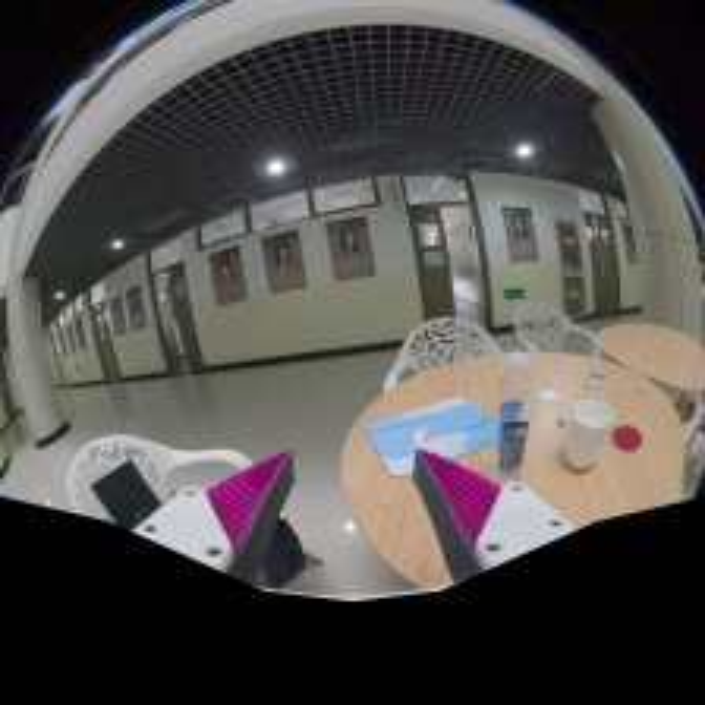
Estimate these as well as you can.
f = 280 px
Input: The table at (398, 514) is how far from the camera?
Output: About 0.35 meters
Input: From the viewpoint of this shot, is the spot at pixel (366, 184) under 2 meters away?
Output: No
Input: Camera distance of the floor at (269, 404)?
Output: About 2.88 meters
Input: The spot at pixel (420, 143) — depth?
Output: About 2.34 meters
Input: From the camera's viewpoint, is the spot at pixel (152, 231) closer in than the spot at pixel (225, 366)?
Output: Yes
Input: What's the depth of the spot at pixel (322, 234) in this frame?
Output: About 3.80 meters
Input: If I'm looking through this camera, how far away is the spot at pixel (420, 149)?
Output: About 2.50 meters
